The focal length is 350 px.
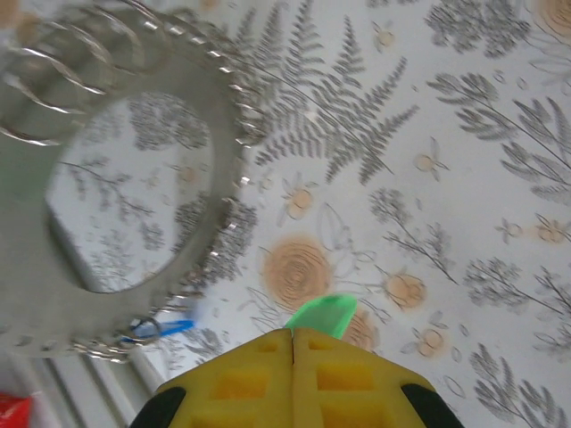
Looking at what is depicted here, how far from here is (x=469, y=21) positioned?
0.178 meters

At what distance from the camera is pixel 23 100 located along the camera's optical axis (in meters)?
0.090

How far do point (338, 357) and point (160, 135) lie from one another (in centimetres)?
20.9

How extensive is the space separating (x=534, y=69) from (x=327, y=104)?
102 millimetres

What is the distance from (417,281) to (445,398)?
0.056 meters

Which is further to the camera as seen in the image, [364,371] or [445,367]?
[445,367]

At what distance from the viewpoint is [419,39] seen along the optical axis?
18.5cm

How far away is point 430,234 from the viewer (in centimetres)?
17.4

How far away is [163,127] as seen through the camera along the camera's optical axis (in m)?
0.237

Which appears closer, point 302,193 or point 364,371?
point 364,371

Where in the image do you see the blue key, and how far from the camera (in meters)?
(173, 327), 0.212 meters

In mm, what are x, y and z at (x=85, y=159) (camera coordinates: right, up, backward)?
(-152, 41, -259)

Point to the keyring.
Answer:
(230,192)

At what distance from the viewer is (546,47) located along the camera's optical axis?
6.49 inches

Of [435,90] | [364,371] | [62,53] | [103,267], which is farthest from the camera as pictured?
[103,267]

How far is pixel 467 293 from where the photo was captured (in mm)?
166

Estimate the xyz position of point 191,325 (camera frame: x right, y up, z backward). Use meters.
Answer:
(-0.059, -0.069, -0.213)

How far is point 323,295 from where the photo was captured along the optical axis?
0.189m

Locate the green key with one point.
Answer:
(323, 314)

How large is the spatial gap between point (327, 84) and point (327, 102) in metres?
0.011
